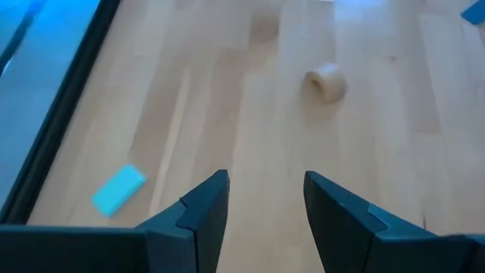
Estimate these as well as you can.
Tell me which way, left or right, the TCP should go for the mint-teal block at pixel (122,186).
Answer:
left
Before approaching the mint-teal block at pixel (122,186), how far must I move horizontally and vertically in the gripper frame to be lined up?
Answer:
left: 6 in; down: 4 in
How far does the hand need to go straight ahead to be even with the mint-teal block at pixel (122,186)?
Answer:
about 7 in
